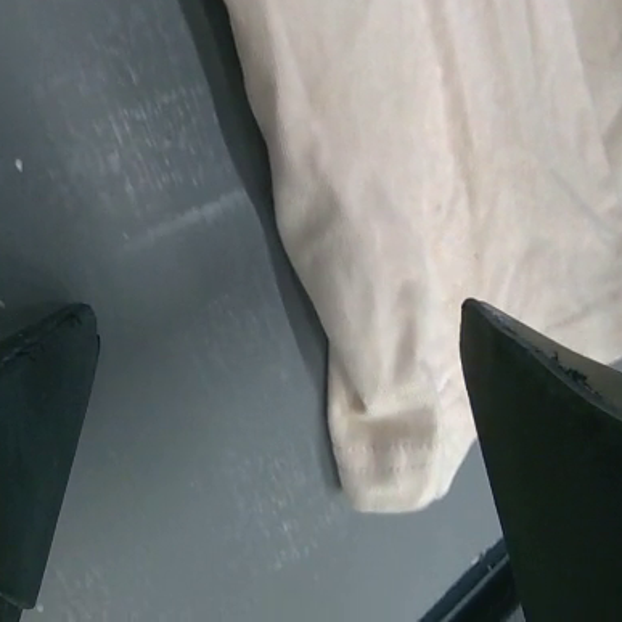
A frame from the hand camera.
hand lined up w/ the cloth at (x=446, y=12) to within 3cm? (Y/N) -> N
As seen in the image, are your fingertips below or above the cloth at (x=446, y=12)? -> The fingertips appear below the cloth at (x=446, y=12) in the image.
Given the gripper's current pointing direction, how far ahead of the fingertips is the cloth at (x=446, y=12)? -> Still 93mm.
